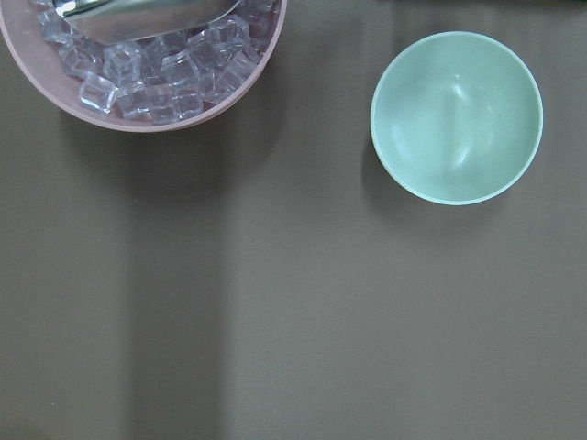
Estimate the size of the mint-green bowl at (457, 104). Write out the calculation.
Physical size: about 13.6 cm
Opposite edges: (456, 32), (456, 204)
Size in pixels = 204 - 32 = 172 px
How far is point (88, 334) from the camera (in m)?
0.39
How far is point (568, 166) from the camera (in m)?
0.39
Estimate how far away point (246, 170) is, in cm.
38.7
